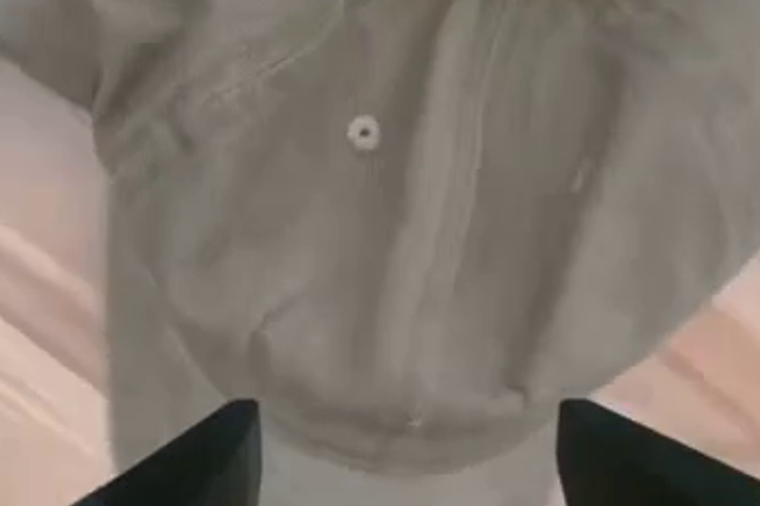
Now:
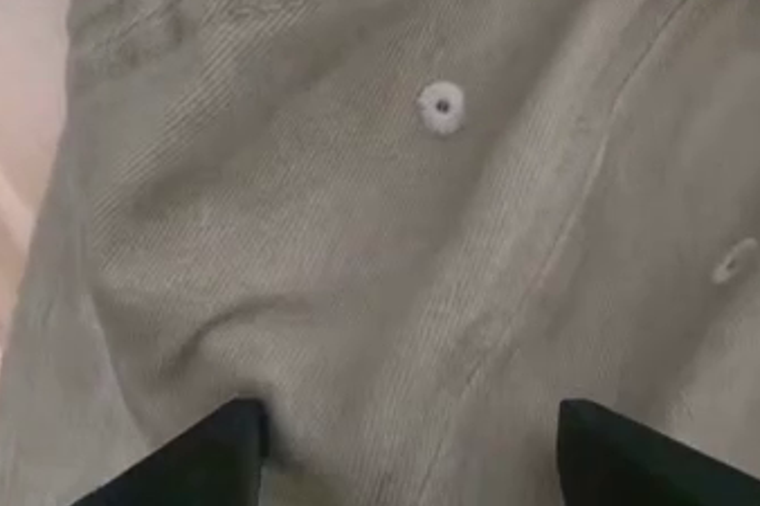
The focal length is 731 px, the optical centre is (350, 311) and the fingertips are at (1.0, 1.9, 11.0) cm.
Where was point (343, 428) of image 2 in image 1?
[363, 369]
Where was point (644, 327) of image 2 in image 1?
[529, 235]
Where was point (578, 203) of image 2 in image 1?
[474, 172]
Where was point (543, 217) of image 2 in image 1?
[453, 187]
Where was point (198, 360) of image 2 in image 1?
[262, 349]
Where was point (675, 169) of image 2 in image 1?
[522, 130]
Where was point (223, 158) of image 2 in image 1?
[239, 217]
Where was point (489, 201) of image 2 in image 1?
[416, 187]
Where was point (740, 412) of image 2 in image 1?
[610, 268]
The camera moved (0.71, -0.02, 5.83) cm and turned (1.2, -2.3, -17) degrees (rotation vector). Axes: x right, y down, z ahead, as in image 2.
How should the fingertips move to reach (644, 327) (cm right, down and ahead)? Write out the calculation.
Same point in image 1: (529, 235)
Lens distortion: small
Without the rotation = (529, 235) rotated by (-1.2, 2.3, 17) degrees = (572, 310)
Shift in x = 572 - 644 = -72 px
Pixels from centre = 572 - 350 = 222 px
Depth = (focal length · move right - pixels from centre · move ahead) / shift = (731 · 0.71 - 222 · 5.83) / (-72) = (519.01 - 1294.26) / (-72) = -775.25 / (-72) = 10.8 cm
Right of the camera = (x - centre x) · depth / focal length = (644 - 350) · 10.8 / 731 = 4.3 cm
Down from the camera = (y - centre y) · depth / focal length = (327 - 311) · 10.8 / 731 = 0.2 cm
Offset = (right, down, depth) - fingertips = (4.3, 0.2, 10.8) - (1.0, 1.9, 11.0) = (3.3, -1.7, -0.2) cm
Between the fingers? maybe
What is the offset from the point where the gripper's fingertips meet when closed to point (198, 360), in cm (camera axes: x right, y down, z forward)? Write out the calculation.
Same point in image 1: (262, 349)
Lens distortion: small
Without the rotation = (262, 349) rotated by (-1.2, 2.3, 17) degrees = (282, 341)
Shift in x = 282 - 198 = 84 px
Pixels from centre = 282 - 350 = -68 px
Depth = (focal length · move right - pixels from centre · move ahead) / shift = (731 · 0.71 - (-68) · 5.83) / 84 = (519.01 - (-396.44)) / 84 = 915.45 / 84 = 10.9 cm
Right of the camera = (x - centre x) · depth / focal length = (198 - 350) · 10.9 / 731 = -2.3 cm
Down from the camera = (y - centre y) · depth / focal length = (360 - 311) · 10.9 / 731 = 0.7 cm
Offset = (right, down, depth) - fingertips = (-2.3, 0.7, 10.9) - (1.0, 1.9, 11.0) = (-3.3, -1.2, -0.1) cm
Between the fingers? maybe
